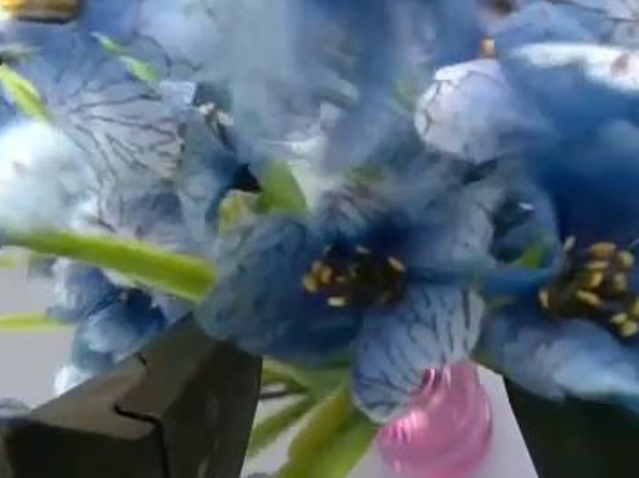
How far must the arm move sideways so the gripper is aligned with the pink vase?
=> 1.7 inches to the right, approximately.
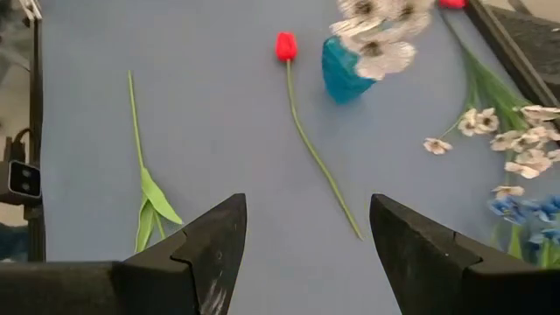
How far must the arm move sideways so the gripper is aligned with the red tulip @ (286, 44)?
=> 0.3 inches to the left, approximately.
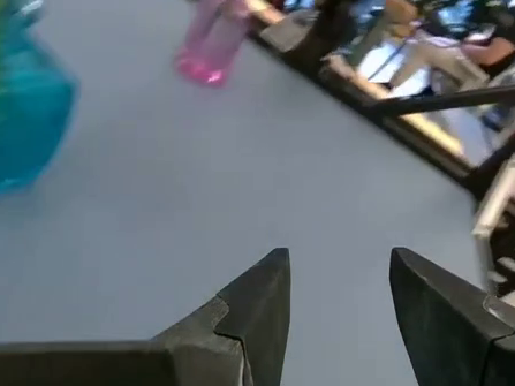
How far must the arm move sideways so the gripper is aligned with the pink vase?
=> 4.4 inches to the left, approximately.
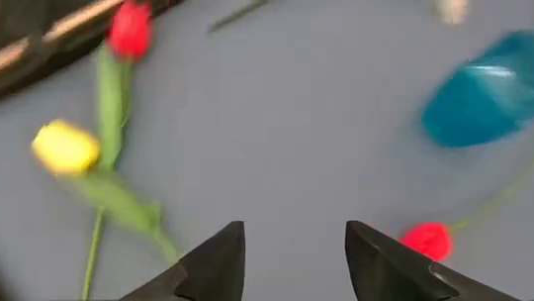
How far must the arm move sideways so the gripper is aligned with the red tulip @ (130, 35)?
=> 5.4 inches to the left, approximately.
